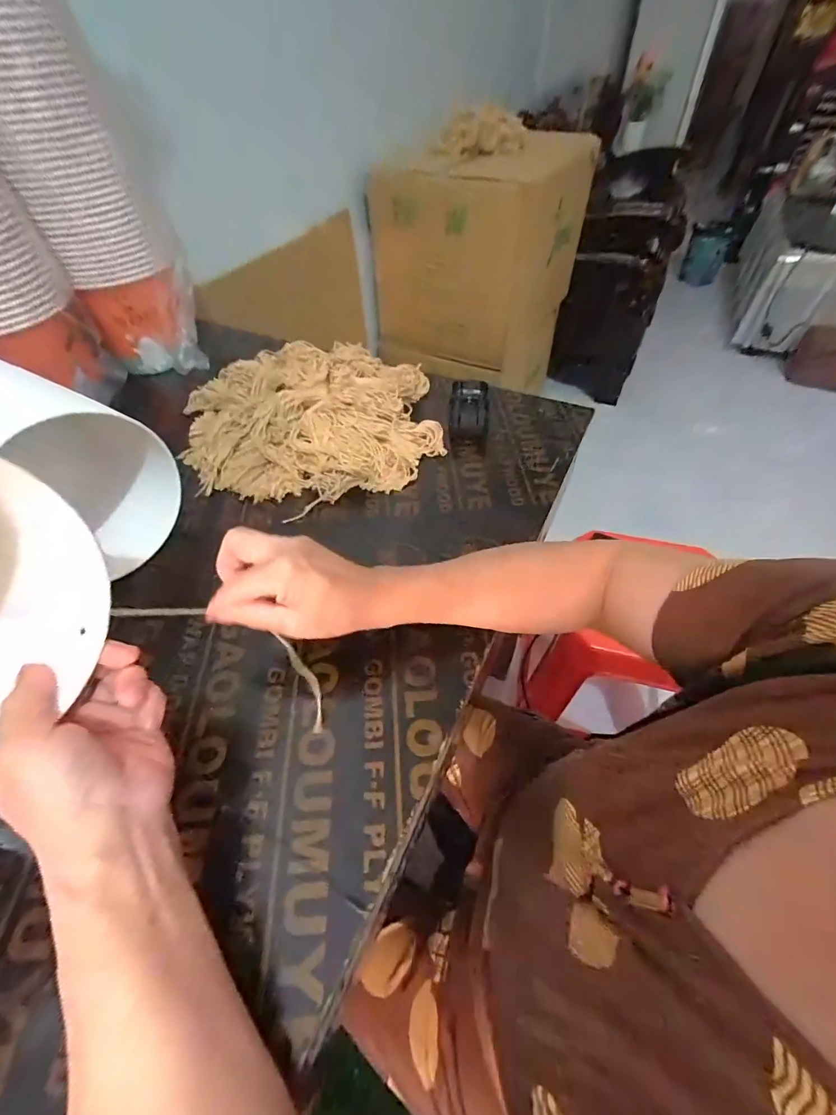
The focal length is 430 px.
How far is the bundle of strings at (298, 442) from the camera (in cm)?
54.9
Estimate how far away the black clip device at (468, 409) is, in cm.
59.3
